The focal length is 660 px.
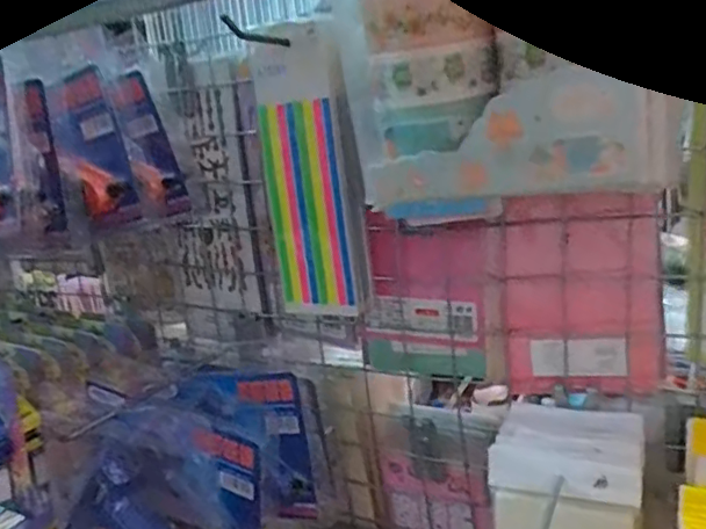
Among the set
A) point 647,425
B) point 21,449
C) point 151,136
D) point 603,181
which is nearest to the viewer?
point 603,181

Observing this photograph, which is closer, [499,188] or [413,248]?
[499,188]

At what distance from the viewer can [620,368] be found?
422 mm

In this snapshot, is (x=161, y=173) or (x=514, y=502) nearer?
(x=514, y=502)

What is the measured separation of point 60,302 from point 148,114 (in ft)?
1.065

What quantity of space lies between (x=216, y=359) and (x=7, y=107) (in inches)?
9.48

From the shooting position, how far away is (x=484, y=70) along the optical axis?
177 mm

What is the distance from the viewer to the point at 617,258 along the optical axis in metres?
0.403

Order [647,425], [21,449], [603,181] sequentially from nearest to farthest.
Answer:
1. [603,181]
2. [647,425]
3. [21,449]

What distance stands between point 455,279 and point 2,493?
417 millimetres

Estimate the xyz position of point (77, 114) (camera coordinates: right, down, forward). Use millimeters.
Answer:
(-184, -100, 439)

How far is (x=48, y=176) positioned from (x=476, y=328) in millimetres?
302

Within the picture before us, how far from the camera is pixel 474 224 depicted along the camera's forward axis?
17.03 inches

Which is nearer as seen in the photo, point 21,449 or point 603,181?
point 603,181

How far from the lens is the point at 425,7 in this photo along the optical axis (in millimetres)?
169

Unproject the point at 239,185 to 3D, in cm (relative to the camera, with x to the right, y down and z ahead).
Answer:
(-9.1, -6.4, 53.0)

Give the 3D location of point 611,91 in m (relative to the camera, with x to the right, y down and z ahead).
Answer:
(0.062, -0.042, 0.159)

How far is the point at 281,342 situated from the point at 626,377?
0.272 metres

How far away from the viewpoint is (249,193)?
53.2 centimetres

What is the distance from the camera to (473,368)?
0.466 m

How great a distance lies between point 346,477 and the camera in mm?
556

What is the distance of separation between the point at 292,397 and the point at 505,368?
15.4 centimetres

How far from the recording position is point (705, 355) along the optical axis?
0.393 m
